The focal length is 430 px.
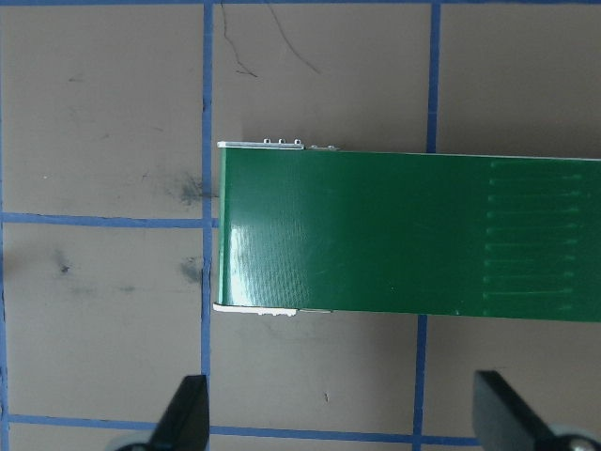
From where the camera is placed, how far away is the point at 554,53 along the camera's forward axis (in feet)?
1.48

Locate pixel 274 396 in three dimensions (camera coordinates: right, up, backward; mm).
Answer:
(-35, -197, -491)

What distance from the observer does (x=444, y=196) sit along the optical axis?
0.40 m

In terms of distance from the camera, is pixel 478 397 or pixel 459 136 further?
pixel 459 136

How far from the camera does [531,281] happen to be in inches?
15.69

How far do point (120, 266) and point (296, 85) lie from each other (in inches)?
11.03

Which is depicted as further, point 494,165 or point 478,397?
point 494,165

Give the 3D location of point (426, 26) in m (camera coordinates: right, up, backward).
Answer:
(0.127, 0.206, -0.456)

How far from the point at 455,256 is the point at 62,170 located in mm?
430

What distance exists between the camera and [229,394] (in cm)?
49.4

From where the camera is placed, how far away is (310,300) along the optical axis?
40.9 cm

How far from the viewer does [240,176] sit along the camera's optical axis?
406 millimetres

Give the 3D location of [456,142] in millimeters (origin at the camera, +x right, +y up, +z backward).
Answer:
(161, 86, -462)

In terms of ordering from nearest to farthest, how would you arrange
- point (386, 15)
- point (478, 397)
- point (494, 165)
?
point (478, 397) < point (494, 165) < point (386, 15)

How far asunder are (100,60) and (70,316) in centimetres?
29.0

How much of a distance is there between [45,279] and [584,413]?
0.62 m

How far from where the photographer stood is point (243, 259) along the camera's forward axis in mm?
411

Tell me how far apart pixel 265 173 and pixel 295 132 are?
8.7cm

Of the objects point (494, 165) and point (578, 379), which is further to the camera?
point (578, 379)

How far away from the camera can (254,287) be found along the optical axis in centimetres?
41.1

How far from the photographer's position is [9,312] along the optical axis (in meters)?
0.50

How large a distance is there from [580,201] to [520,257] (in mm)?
75

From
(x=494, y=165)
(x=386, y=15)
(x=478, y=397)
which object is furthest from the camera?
(x=386, y=15)
